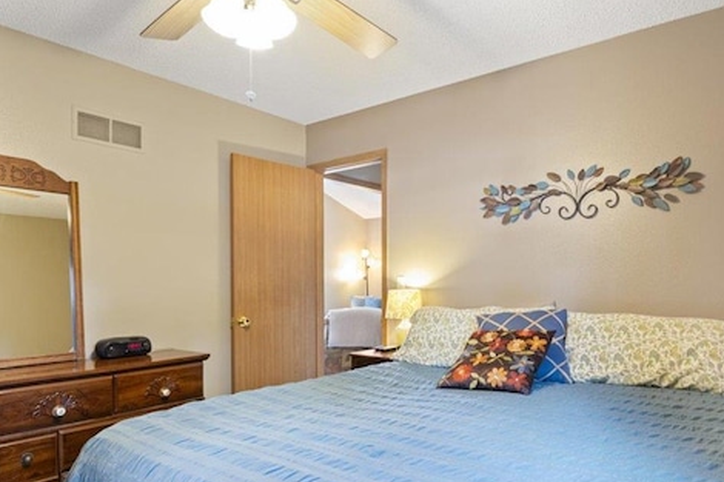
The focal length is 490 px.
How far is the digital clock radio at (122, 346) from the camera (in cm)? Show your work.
Edges: (93, 351), (151, 344)
Real size ≈ 34.7 cm
Size in the image = √((151 − 93)² + (351 − 344)²) = 58 px
Distance = focal length × real size ÷ size in the image = 490 × 34.7 ÷ 58 = 293.2 cm
